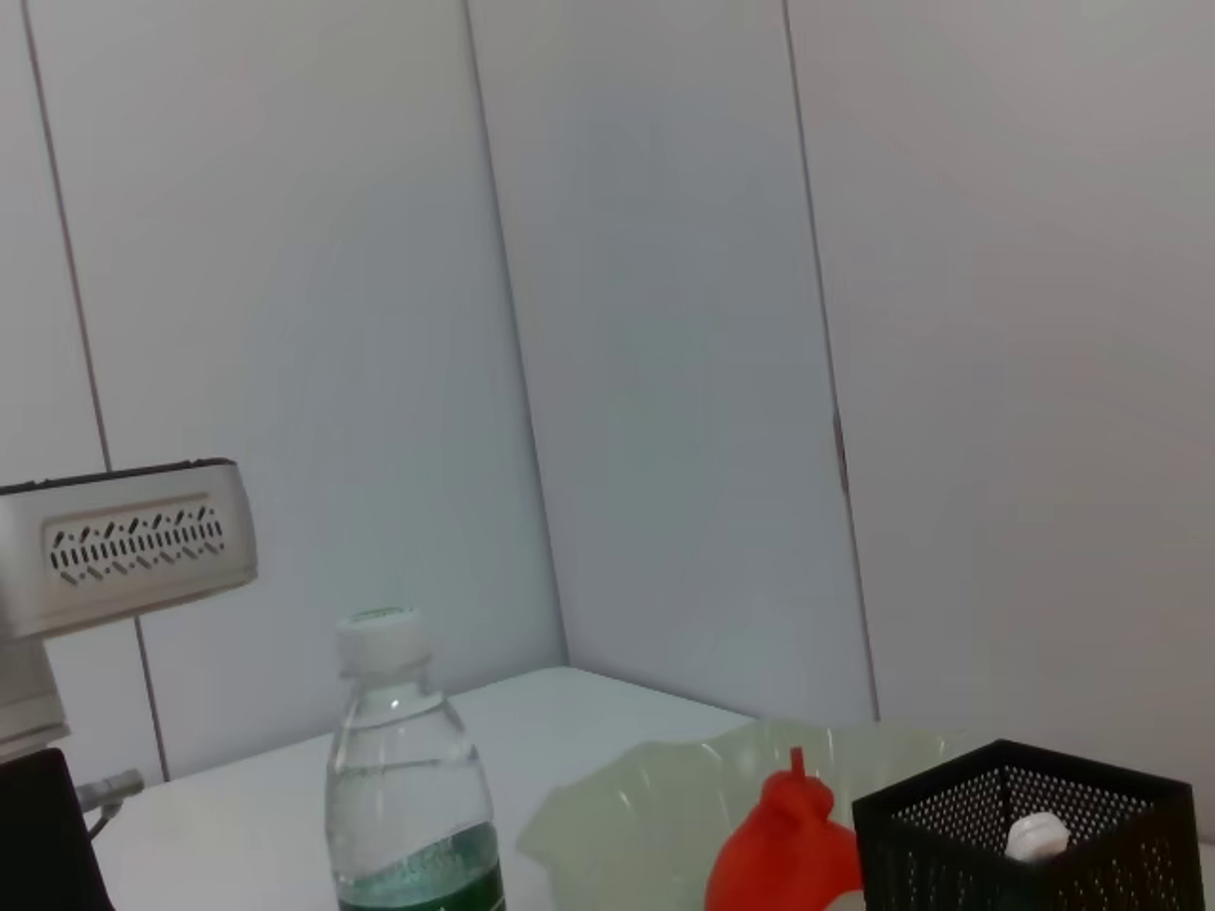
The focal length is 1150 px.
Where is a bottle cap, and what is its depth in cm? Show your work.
Location: (386, 640)
Opposite edges: (339, 648), (425, 634)
Span in the image = sqrt((425 - 339)**2 + (648 - 634)**2) = 87 px
Actual span ~ 3.0 cm
Distance from the camera = focal length * actual span / span in the image = 1150 * 3.0 / 87 = 39.7 cm
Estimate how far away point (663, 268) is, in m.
0.807
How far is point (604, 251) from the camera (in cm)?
86.6
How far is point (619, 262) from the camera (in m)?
0.851
